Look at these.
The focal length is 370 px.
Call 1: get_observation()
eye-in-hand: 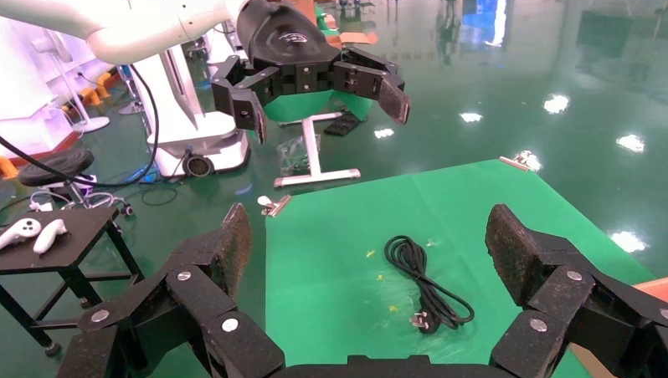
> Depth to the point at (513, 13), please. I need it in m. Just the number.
4.04
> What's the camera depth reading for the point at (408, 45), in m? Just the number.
3.62
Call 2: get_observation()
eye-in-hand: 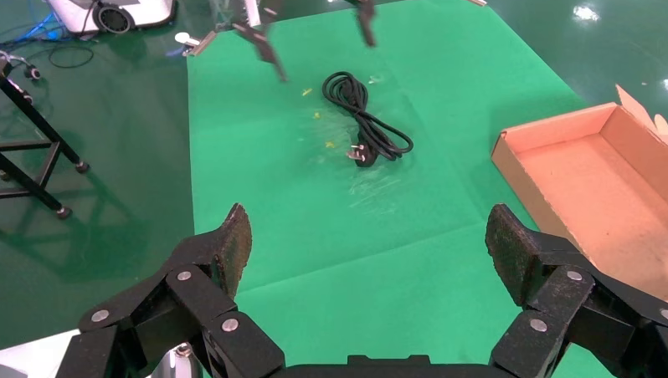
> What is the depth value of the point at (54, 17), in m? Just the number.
2.18
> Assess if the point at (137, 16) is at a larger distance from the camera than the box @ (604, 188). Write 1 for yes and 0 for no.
1
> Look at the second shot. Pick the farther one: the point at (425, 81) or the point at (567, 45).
point at (567, 45)
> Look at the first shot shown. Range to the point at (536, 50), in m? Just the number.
3.18
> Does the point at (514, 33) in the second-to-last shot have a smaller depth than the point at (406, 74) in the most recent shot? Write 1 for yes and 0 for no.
0
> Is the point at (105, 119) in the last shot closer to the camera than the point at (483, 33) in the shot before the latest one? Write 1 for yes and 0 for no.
1
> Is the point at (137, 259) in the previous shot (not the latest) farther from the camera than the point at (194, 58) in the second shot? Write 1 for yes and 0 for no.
1
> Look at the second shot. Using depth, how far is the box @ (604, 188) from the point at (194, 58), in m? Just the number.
0.66
